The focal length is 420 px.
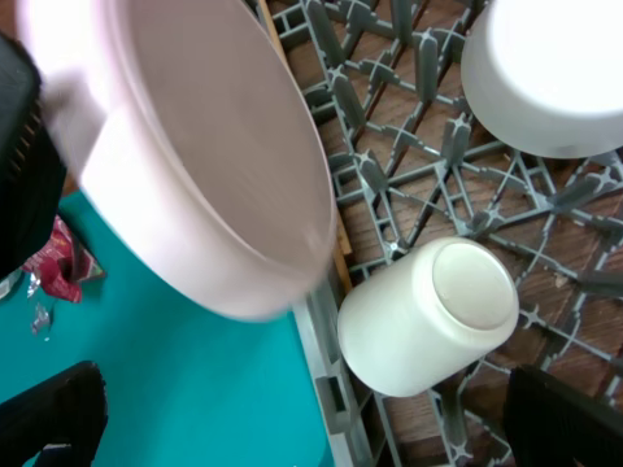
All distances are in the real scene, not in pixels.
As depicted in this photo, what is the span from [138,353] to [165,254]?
280mm

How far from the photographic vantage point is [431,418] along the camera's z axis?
0.978ft

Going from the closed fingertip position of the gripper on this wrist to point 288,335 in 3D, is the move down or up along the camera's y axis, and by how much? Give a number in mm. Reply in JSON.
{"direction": "down", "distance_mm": 45}

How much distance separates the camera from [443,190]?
0.30 meters

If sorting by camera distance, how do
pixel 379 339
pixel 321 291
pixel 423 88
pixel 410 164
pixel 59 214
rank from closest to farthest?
pixel 379 339 → pixel 321 291 → pixel 423 88 → pixel 410 164 → pixel 59 214

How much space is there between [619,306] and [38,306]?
0.48 m

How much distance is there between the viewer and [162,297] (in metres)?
0.36

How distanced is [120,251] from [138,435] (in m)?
0.16

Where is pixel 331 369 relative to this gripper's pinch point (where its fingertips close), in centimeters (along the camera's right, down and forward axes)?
(1.3, 3.8, 13.1)

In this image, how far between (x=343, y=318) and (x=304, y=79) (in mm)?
212

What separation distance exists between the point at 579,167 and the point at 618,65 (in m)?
0.09

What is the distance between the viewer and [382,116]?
0.33m

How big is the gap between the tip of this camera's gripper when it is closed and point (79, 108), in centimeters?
9.5

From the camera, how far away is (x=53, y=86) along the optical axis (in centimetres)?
11.3

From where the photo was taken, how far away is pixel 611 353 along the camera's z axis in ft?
0.89

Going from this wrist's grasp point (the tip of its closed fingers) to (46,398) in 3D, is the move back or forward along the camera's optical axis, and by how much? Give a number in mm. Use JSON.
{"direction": "back", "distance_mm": 21}

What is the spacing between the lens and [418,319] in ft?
0.64

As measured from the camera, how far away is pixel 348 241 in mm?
308

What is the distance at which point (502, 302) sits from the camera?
19.7cm

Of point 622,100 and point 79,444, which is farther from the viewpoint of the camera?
point 622,100

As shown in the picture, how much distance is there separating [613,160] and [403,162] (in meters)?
0.13

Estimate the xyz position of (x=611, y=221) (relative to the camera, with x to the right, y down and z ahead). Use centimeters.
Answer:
(18.4, -0.8, 25.9)

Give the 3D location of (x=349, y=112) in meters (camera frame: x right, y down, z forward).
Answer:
(0.028, -0.089, 0.310)

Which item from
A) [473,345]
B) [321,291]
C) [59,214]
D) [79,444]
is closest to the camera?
[79,444]

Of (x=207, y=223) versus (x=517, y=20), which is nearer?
(x=207, y=223)

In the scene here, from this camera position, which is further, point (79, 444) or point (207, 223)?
point (207, 223)

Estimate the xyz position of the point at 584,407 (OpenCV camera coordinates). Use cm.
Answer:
(4.6, 3.0, 7.2)
